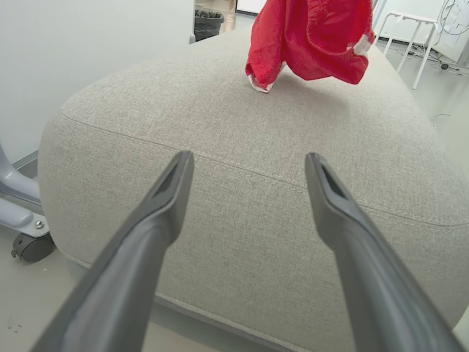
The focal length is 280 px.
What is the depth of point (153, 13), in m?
0.982
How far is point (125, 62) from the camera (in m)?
0.897
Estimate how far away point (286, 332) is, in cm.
32.2
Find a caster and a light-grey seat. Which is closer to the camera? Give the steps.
Caster: pixel (33, 248), depth ≈ 48.9 cm
Light-grey seat: pixel (263, 121), depth ≈ 32.6 cm
Compare the depths: 32.6 < 48.9
Closer to the camera: light-grey seat
